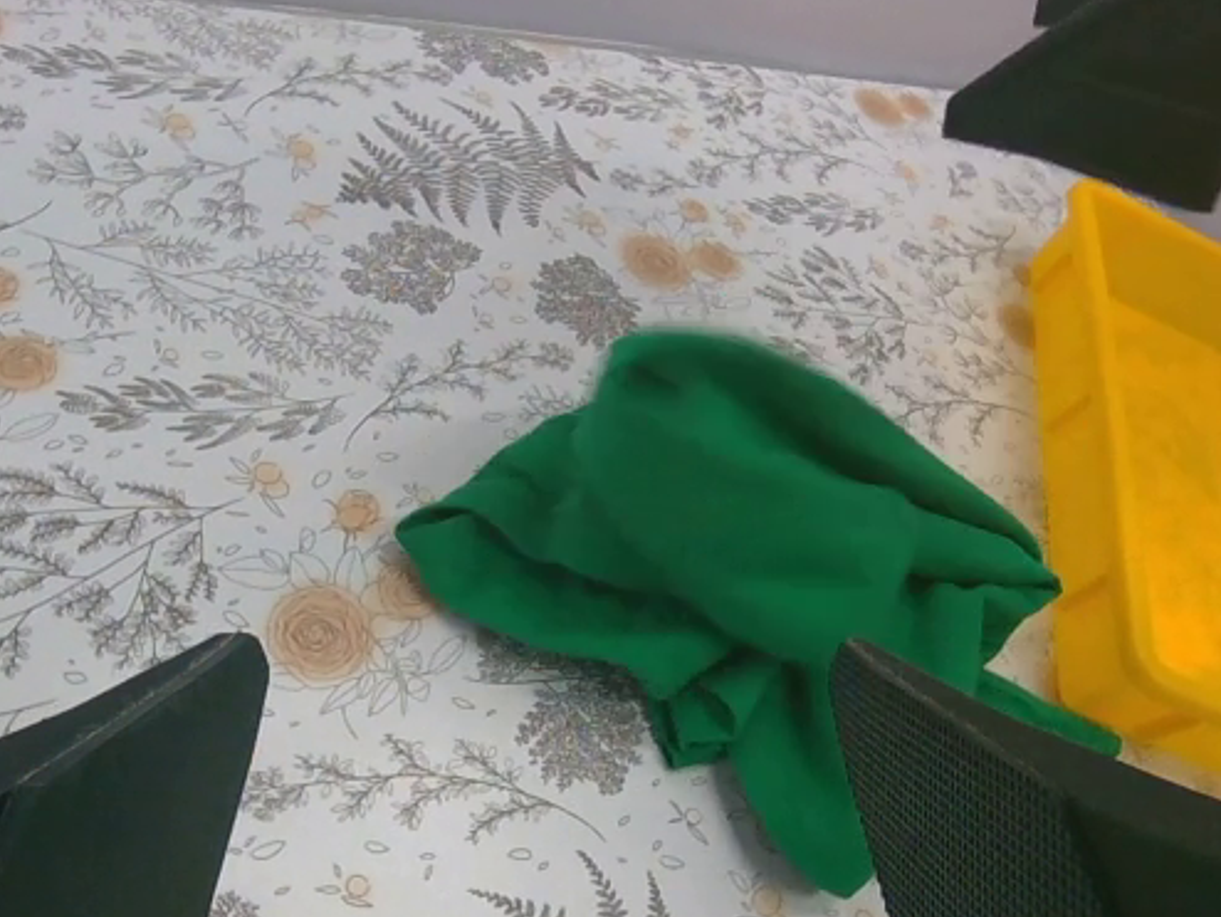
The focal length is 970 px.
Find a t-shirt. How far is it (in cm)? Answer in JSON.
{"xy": [742, 562], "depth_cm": 35.9}
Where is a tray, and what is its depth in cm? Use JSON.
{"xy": [1187, 510], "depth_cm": 57.9}
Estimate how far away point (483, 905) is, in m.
0.33
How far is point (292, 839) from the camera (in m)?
0.32
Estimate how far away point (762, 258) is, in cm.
56.2
